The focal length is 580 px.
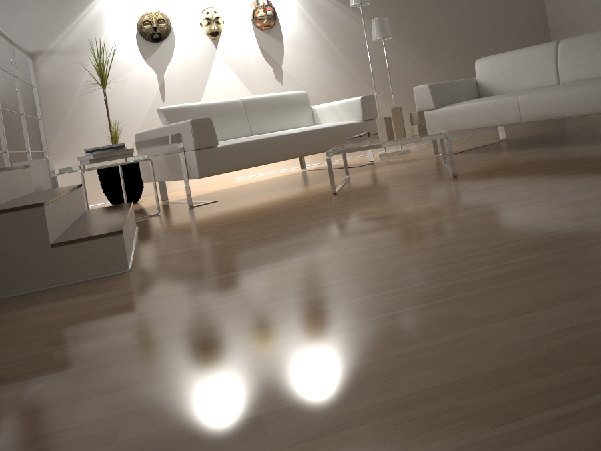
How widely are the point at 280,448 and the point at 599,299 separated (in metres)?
0.69

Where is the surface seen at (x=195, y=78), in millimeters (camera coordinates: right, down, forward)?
(-1022, -1420, 5531)

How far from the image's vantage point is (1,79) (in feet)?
16.8

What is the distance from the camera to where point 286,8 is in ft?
18.6

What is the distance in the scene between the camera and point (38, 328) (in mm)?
1626

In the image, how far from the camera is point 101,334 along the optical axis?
1.48 m

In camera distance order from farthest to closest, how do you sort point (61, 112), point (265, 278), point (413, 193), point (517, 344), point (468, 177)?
point (61, 112), point (468, 177), point (413, 193), point (265, 278), point (517, 344)

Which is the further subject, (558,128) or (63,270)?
(558,128)

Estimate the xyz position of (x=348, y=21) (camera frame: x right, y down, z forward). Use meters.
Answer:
(0.50, -2.11, 5.84)

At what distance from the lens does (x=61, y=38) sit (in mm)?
5182

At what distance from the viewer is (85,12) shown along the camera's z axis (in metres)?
5.20

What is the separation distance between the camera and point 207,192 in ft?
16.0

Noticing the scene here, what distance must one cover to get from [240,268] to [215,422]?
995 mm

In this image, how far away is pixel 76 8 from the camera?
17.0ft

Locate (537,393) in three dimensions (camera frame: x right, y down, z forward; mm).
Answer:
(329, 227, 867)

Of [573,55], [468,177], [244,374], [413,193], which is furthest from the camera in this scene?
[573,55]

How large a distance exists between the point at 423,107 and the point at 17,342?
3640mm

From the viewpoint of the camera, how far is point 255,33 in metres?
5.61

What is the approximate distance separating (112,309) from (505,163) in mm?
2571

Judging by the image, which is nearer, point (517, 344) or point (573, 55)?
point (517, 344)

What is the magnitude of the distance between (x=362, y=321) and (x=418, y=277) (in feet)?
0.98

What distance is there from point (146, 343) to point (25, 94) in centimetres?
463

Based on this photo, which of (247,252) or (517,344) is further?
(247,252)
